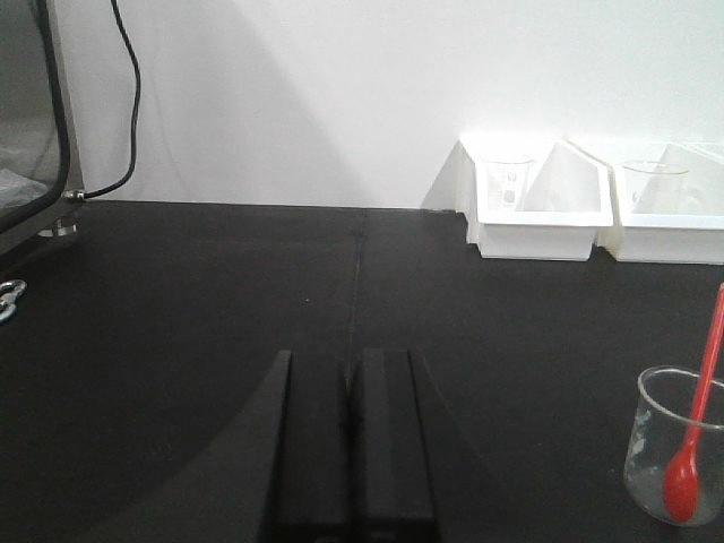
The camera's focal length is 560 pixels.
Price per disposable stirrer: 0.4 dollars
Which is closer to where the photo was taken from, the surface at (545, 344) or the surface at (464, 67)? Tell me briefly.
The surface at (545, 344), I think.

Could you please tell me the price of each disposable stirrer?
Each disposable stirrer costs 0.4 dollars.

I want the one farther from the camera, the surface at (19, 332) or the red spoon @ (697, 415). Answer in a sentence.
That's the surface at (19, 332).

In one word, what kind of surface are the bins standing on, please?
Countertop

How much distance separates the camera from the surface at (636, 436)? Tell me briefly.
Estimated at 0.335 metres.

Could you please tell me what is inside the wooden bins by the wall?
The bins by the wall look like white plastic rather than wood, and they hold clear containers.

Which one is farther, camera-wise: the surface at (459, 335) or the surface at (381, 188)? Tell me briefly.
Farther: the surface at (381, 188)

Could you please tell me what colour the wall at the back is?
The wall at the back is white.

